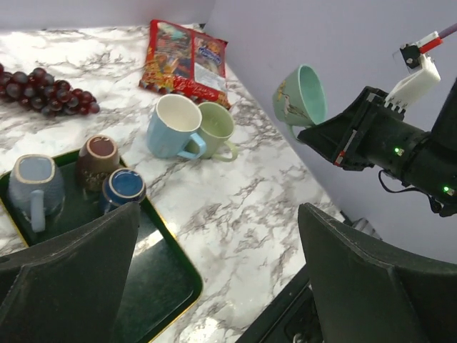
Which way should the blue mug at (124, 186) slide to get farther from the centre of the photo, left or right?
left
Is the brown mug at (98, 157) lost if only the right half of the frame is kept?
yes
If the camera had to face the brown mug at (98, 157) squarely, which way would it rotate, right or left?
left
